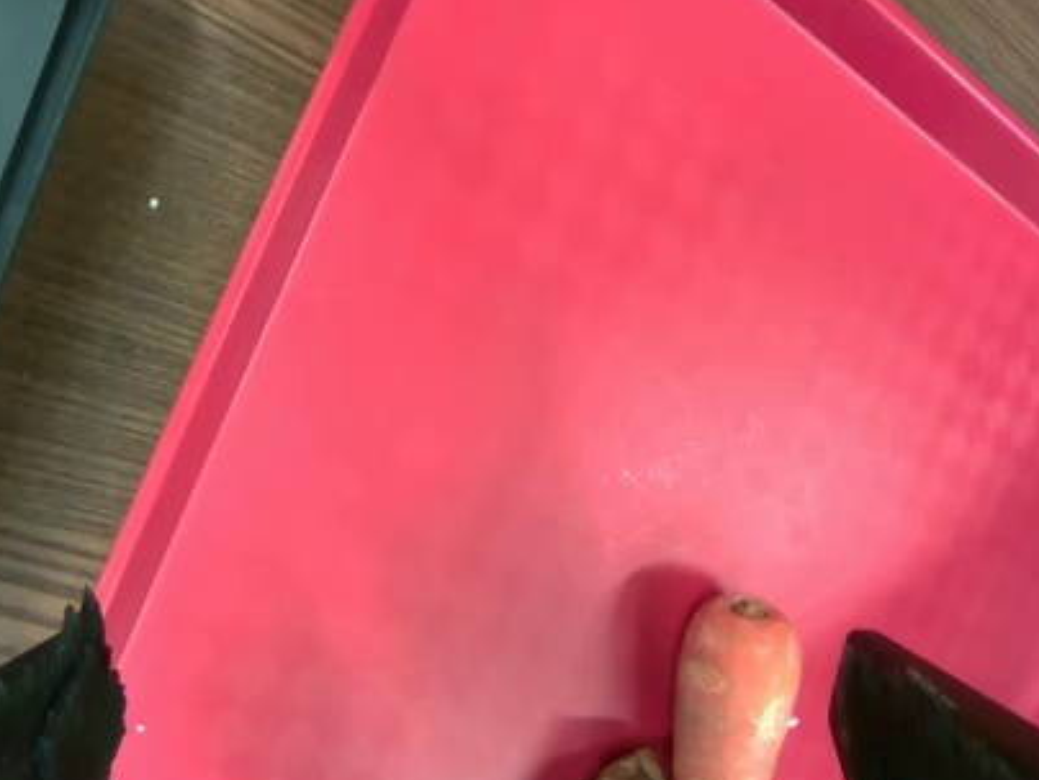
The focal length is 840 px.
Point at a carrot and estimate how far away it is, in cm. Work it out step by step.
Location: (741, 647)
Edge pixels: (678, 712), (788, 726)
Apparent size = √((788 - 678)² + (726 - 712)²) = 111 px
Real size ≈ 3.2 cm
Distance from the camera = focal length · real size / apparent size = 840 · 3.2 / 111 = 24.2 cm
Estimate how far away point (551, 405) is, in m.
0.233
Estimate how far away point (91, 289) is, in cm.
18.3
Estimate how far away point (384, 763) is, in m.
0.233
